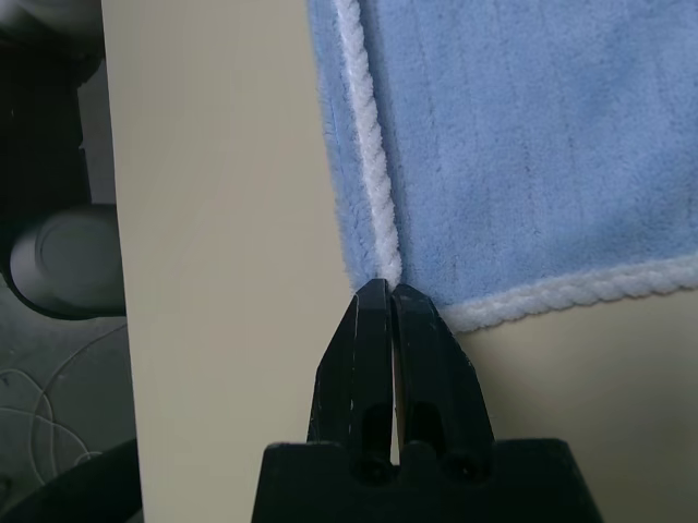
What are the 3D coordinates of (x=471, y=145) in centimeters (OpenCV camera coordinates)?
(4.0, -3.6, 13.2)

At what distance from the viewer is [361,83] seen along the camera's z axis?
14.1cm

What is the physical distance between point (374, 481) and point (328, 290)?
9.0 cm

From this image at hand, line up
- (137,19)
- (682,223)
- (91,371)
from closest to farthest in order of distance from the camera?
(682,223) → (137,19) → (91,371)

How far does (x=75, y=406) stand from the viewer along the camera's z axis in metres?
1.263

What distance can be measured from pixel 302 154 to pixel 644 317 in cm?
12.1

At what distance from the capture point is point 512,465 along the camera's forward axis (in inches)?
2.40

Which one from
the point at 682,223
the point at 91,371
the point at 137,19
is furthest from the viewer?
the point at 91,371

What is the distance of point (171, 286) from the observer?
0.164 meters

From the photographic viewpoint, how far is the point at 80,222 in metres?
0.336

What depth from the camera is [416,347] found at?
0.094m

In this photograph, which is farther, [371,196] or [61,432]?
[61,432]

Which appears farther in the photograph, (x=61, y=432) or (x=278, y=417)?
(x=61, y=432)

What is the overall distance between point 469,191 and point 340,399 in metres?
0.082

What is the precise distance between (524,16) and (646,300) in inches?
3.73

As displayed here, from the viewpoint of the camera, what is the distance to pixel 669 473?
0.124 meters

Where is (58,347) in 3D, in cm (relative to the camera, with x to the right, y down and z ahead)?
(-86.2, 26.0, 128.8)

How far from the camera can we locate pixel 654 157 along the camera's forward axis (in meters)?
0.122

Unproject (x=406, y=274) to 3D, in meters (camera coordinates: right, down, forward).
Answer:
(0.020, 0.004, 0.136)

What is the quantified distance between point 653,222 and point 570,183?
0.025 meters

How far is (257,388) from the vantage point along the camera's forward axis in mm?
154

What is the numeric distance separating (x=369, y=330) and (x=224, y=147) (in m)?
0.099

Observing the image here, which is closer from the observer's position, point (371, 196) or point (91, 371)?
point (371, 196)
